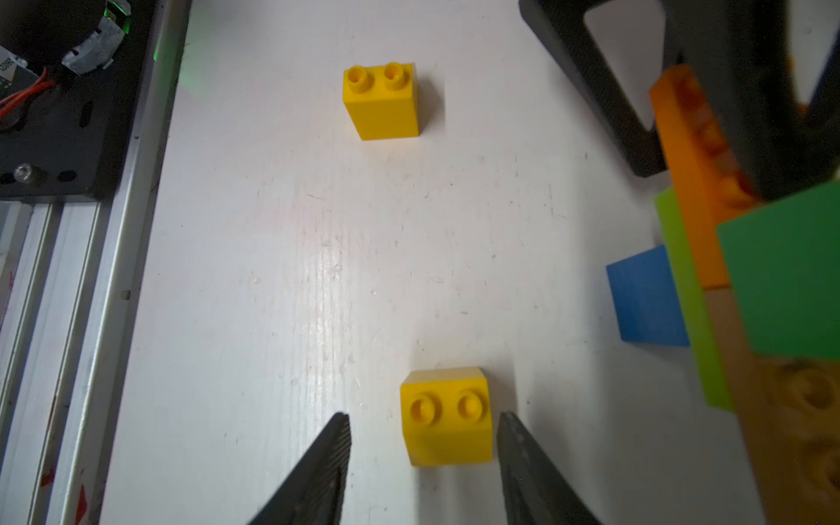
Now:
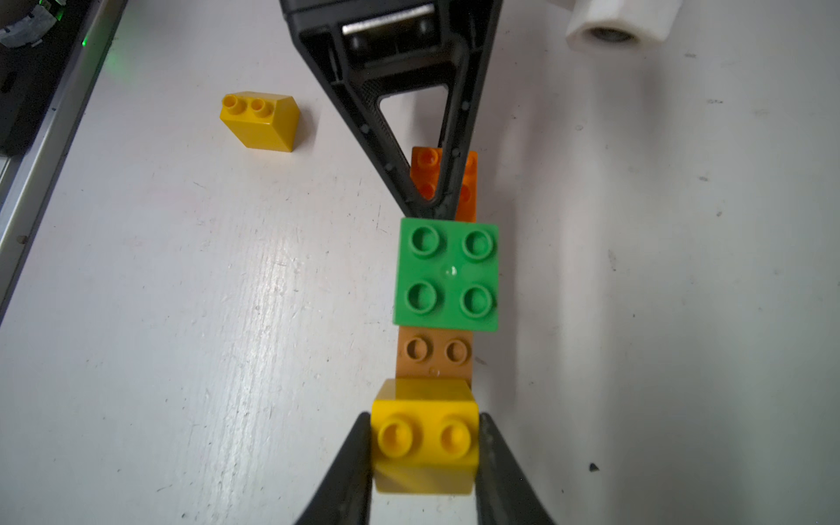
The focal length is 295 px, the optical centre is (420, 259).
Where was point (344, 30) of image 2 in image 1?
out of view
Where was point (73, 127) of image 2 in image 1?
[159, 154]
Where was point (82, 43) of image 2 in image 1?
[152, 58]
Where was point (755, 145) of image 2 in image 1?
out of view
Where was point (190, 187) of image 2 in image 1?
[304, 201]
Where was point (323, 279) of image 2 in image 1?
[497, 292]
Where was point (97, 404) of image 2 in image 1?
[246, 491]
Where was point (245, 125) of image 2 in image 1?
[373, 105]
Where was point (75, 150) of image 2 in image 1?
[166, 181]
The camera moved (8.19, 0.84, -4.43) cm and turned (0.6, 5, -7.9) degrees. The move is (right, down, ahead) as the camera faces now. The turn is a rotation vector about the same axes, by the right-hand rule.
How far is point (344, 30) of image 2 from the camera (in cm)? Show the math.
Match in image 1: out of view, so can't triangulate
Depth ~ 8.3 cm
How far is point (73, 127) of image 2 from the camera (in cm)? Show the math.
Match in image 1: (159, 154)
Lens distortion: small
Corrected for the turn = (159, 154) rotated by (-0.6, -5, 7.9) degrees = (129, 109)
Shift in x = 129 - 73 = 56 px
Pixels from centre = 129 - 420 = -291 px
Depth = (focal length * move right - pixels from centre * move ahead) / shift = (295 * 8.19 - (-291) * (-4.43)) / 56 = (2416.05 - 1289.13) / 56 = 1126.92 / 56 = 20.1 cm
